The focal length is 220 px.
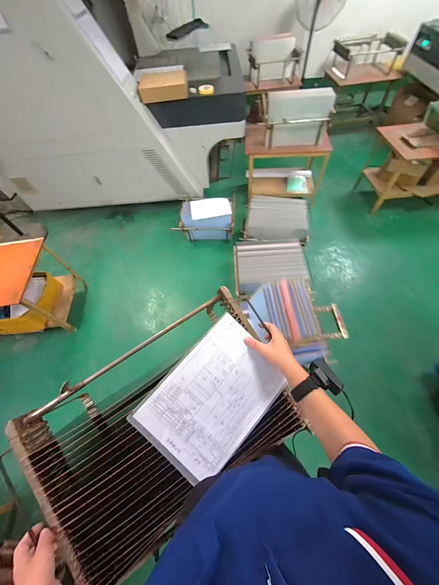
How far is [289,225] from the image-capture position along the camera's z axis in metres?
1.612

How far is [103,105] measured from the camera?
1510 mm

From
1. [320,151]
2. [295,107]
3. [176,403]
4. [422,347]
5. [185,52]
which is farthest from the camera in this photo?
[185,52]

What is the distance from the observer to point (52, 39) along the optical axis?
4.037ft

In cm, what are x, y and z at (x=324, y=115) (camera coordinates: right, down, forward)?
(69.2, -117.0, 145.5)

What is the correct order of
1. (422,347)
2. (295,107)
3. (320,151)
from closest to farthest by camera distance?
(422,347), (295,107), (320,151)

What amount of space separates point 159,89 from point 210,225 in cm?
96.1

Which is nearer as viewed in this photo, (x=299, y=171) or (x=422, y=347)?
(x=422, y=347)

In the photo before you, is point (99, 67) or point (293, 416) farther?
point (99, 67)

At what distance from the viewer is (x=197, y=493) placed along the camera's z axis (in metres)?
0.409

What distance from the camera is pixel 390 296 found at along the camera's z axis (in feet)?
4.665

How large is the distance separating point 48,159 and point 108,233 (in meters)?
0.664

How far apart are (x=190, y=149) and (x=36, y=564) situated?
2.173m

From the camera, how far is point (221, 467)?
46.2 centimetres

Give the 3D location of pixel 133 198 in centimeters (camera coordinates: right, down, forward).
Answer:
(-79.5, -86.8, 203.6)

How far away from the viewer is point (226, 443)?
0.473 m

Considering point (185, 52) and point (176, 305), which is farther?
point (185, 52)

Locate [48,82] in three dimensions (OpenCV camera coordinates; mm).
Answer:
(-1078, -1326, 1386)

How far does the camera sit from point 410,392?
1239 mm

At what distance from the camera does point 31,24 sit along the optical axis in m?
1.165

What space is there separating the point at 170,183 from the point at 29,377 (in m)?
1.775

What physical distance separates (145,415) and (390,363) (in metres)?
1.515

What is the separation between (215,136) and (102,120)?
2.753ft
